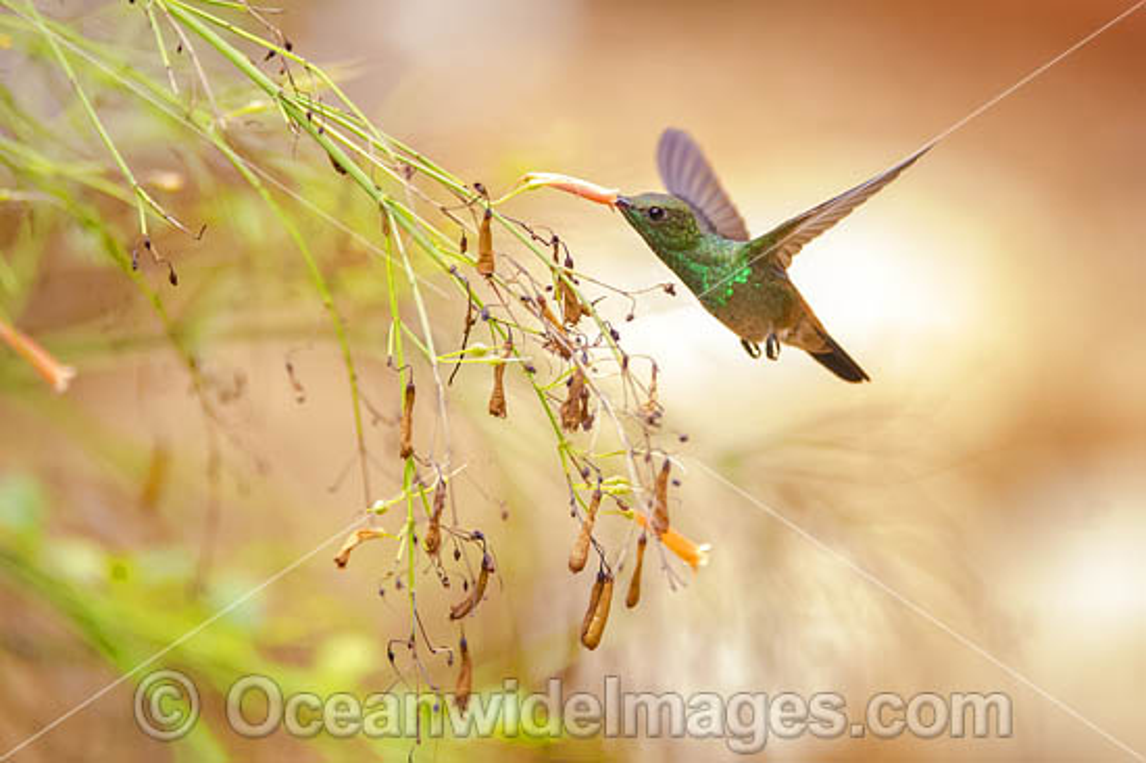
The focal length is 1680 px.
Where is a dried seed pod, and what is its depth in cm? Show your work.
Location: (584, 536)
Edge pixels: (574, 572), (599, 490)
Size in the image = √((599 − 574)² + (572 − 490)²) = 86 px
True size ≈ 2.1 cm
Distance from the camera = focal length × true size ÷ size in the image = 1680 × 2.1 ÷ 86 = 41.0 cm
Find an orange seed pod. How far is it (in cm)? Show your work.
Location: (596, 611)
Edge pixels: (590, 649), (607, 574)
Size in the image = √((607 − 590)² + (649 − 574)²) = 77 px
True size ≈ 2.0 cm
Distance from the camera = focal length × true size ÷ size in the image = 1680 × 2.0 ÷ 77 = 43.6 cm
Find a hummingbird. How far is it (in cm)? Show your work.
Location: (740, 255)
Edge pixels: (657, 163), (869, 380)
Size in the image = √((869 − 657)² + (380 − 163)²) = 303 px
True size ≈ 8.8 cm
Distance from the camera = focal length × true size ÷ size in the image = 1680 × 8.8 ÷ 303 = 48.8 cm
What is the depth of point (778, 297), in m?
0.488
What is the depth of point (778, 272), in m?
0.490
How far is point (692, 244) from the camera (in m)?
0.492
